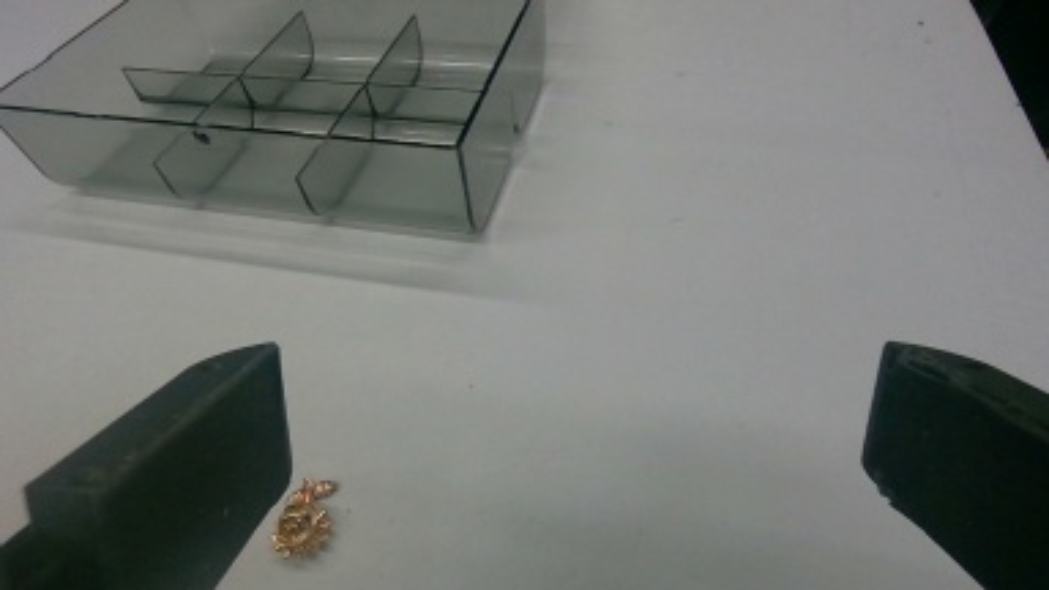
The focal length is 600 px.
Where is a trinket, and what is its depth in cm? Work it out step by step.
Position in the image: (304, 520)
Edge pixels: (300, 557), (305, 478)
Size in the image = √((305 - 300)² + (557 - 478)²) = 79 px
Real size ≈ 2.0 cm
Distance = focal length × real size / size in the image = 600 × 2.0 / 79 = 15.2 cm
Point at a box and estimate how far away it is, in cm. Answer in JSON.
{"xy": [296, 113], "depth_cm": 26.6}
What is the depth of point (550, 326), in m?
0.187
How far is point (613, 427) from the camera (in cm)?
16.4
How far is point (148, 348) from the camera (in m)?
0.194
